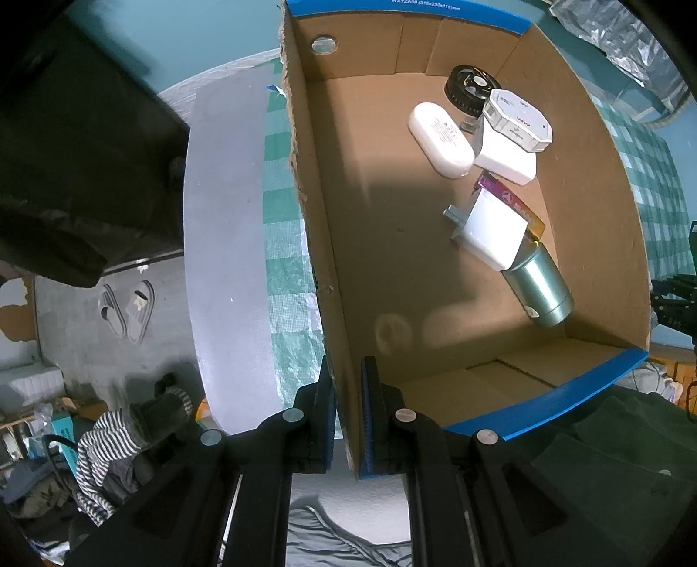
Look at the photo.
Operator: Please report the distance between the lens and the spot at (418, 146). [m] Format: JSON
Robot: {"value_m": 0.205}
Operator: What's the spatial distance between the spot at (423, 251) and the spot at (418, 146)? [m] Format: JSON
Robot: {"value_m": 0.096}
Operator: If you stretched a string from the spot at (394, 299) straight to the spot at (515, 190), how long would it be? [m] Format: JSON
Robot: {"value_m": 0.161}
